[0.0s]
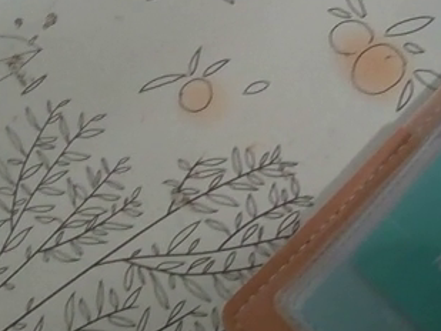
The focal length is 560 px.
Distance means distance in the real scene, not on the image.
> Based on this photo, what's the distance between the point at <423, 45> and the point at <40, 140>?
3.7 in
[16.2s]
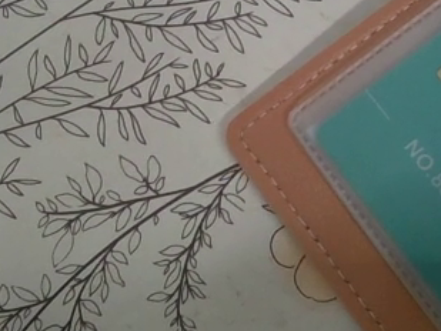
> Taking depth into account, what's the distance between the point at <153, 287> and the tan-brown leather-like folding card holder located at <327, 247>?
1.3 in
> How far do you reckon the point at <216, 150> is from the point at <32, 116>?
1.5 in
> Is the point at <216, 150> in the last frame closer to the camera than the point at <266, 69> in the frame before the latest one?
yes
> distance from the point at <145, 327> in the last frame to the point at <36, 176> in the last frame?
1.4 in
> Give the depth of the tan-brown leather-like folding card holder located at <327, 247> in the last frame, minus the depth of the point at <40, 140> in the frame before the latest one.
-1.3 in
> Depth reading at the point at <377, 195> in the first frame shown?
4.9 in
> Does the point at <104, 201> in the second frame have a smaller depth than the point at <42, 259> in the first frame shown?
yes
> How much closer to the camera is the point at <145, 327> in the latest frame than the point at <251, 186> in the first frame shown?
0.8 in
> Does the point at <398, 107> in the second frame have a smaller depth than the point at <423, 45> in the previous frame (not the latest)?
yes
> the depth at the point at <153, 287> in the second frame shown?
4.3 in
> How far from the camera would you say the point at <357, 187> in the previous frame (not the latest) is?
5.0 in
